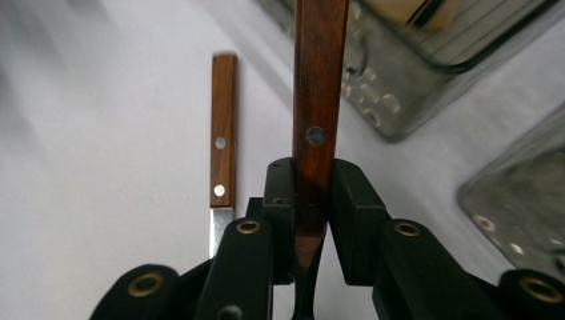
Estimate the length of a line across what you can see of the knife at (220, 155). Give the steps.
Actual size: about 1.4 cm
Opposite edges: (210, 155), (234, 155)
Apparent size = 234 - 210 = 24 px
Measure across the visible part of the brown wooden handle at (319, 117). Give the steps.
Actual size: about 1.2 cm
Opposite edges: (294, 117), (338, 118)
Apparent size = sqrt((338 - 294)^2 + (118 - 117)^2) = 44 px
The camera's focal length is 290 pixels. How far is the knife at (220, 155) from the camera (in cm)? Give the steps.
Depth = focal length * actual size / apparent size = 290 * 1.4 / 24 = 16.9 cm
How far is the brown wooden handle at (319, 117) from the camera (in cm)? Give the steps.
Depth = focal length * actual size / apparent size = 290 * 1.2 / 44 = 7.9 cm
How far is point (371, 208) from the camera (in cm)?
7.0
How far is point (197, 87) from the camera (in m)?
0.19
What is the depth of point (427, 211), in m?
0.15
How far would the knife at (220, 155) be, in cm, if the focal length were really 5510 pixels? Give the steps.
Depth = focal length * actual size / apparent size = 5510 * 1.4 / 24 = 321.4 cm
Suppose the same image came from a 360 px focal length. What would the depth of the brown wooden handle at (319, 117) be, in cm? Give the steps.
Depth = focal length * actual size / apparent size = 360 * 1.2 / 44 = 9.8 cm
